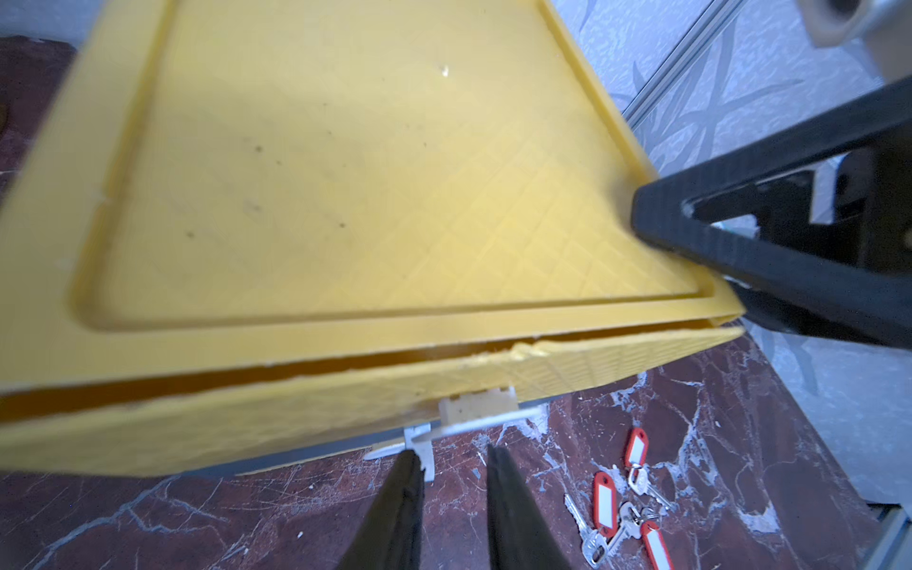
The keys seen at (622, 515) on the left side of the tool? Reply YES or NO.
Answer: NO
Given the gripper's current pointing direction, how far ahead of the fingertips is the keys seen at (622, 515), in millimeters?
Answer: I'd say 112 millimeters.
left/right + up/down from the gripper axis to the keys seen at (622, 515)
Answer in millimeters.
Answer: Move 158 millimeters right and 227 millimeters down.
